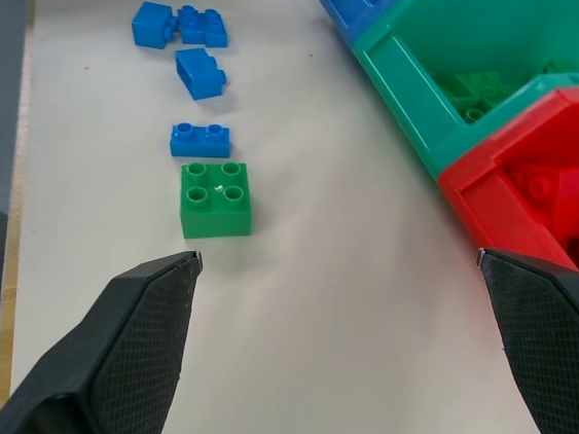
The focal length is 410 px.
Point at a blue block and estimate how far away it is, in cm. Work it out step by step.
Location: (204, 79)
Edges: (180, 76), (220, 68)
Span in pixels = √((220 - 180)² + (76 - 68)²) = 41 px
Physical span ≈ 2.7 cm
Depth = focal length × physical span / span in pixels = 410 × 2.7 / 41 = 27.0 cm
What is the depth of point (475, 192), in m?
0.200
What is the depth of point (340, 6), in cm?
29.1
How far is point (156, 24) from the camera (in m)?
0.273
